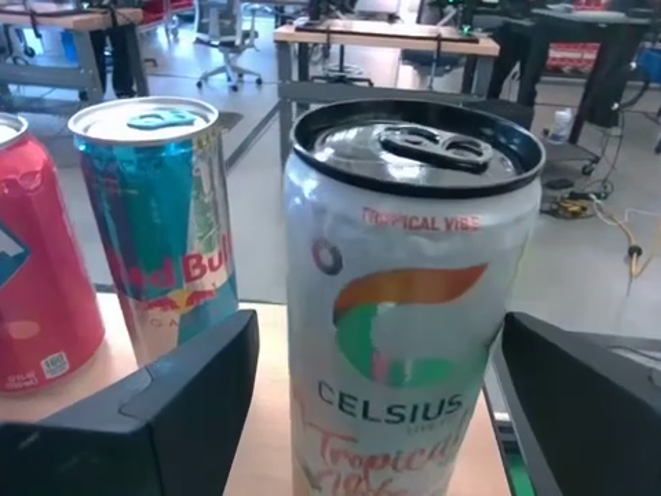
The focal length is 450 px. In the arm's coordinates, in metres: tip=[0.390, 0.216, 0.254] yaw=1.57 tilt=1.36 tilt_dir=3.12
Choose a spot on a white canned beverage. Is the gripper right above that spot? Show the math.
White canned beverage: pixel (412, 185)
Spot straight below the gripper: (382, 330)
Offset right in the picture ≈ -0.003 m
Offset up in the picture ≈ -0.012 m, ignoring height (the point only appears above the landing spot because of the viewpoint)
Picture right, in the arm's axes = (cos(yaw), sin(yaw)) = (cos(1.57), sin(1.57)) = (0.001, 1.000)
Picture up, in the arm's axes = (-sin(yaw), cos(yaw)) = (-1.000, 0.001)
Move = offset right * picture right + offset up * picture up = -0.003 * (0.001, 1.000) + (-0.012) * (-1.000, 0.001) = (0.012, -0.003) m
Goal = tip + move = (0.390, 0.216) + (0.012, -0.003) = (0.402, 0.213) m
Length of the move = sqrt(0.012^2 + (-0.003)^2) = 0.012 m
Lined up (within 0.02 m)? 0.012 < 0.02, so yes
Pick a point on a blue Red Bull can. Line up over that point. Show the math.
Blue Red Bull can: pixel (146, 138)
Spot straight below the gripper: (382, 330)
Offset right in the picture ≈ -0.079 m
Offset up in the picture ≈ 0.065 m
Picture right, in the arm's axes = (cos(yaw), sin(yaw)) = (cos(1.57), sin(1.57)) = (0.001, 1.000)
Picture up, in the arm's axes = (-sin(yaw), cos(yaw)) = (-1.000, 0.001)
Move = offset right * picture right + offset up * picture up = -0.079 * (0.001, 1.000) + 0.065 * (-1.000, 0.001) = (-0.065, -0.079) m
Goal = tip + move = (0.390, 0.216) + (-0.065, -0.079) = (0.325, 0.137) m
Length of the move = sqrt((-0.065)^2 + (-0.079)^2) = 0.102 m
Lined up before moving (within 0.02 m)? 0.102 >= 0.02, so no
